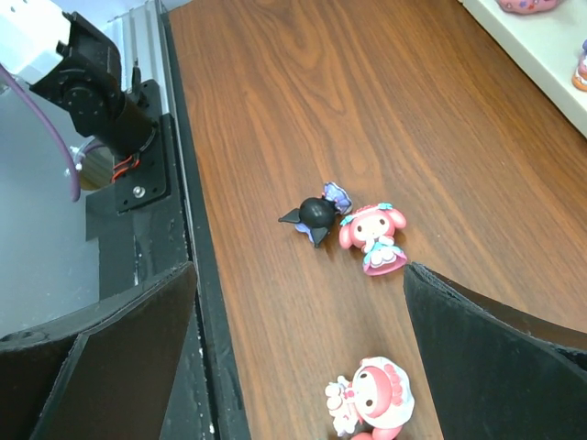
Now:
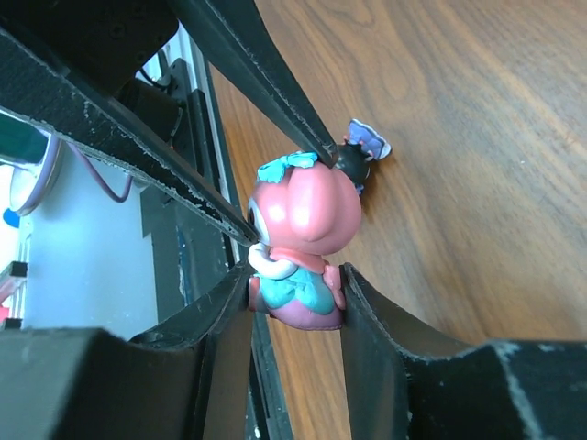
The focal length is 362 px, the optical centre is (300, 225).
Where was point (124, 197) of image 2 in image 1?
[62, 196]
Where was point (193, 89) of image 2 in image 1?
[164, 112]
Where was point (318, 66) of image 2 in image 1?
[296, 130]
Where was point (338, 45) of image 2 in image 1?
[315, 120]
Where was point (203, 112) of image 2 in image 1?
[173, 136]
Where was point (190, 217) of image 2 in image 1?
[150, 229]
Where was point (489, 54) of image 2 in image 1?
[423, 161]
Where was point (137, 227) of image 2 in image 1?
[79, 231]
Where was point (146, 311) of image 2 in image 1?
hidden
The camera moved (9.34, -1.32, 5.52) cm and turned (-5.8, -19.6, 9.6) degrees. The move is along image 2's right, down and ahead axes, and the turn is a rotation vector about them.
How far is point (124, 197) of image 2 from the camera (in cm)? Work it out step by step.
Match in image 1: (62, 196)
Lens distortion: small
Without the rotation = (62, 196) rotated by (5.8, 19.6, -9.6) degrees = (206, 191)
Shift in x = 206 - 124 = 82 px
Pixels from centre = 206 - 300 = -94 px
Depth = (focal length * move right - pixels from centre * move ahead) / shift = (362 * 9.34 - (-94) * 5.52) / 82 = (3381.08 - (-518.88)) / 82 = 3899.96 / 82 = 47.6 cm
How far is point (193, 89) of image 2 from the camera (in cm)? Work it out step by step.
Match in image 1: (164, 112)
Lens distortion: small
Without the rotation = (164, 112) rotated by (5.8, 19.6, -9.6) degrees = (272, 94)
Shift in x = 272 - 193 = 79 px
Pixels from centre = 272 - 300 = -28 px
Depth = (focal length * move right - pixels from centre * move ahead) / shift = (362 * 9.34 - (-28) * 5.52) / 79 = (3381.08 - (-154.56)) / 79 = 3535.64 / 79 = 44.8 cm
